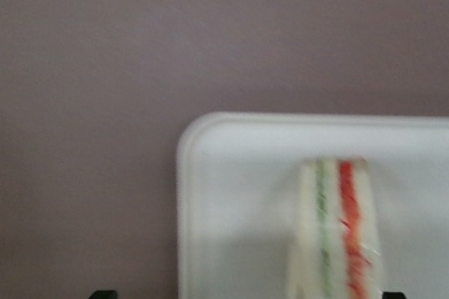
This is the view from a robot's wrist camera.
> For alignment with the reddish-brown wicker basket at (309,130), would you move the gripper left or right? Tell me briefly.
I can't tell, because I don't see any reddish-brown wicker basket.
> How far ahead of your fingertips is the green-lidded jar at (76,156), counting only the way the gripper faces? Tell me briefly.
I don't see the green-lidded jar anywhere in the frame.
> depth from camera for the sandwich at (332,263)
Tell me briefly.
It's roughly 29.7 centimetres from the lens.
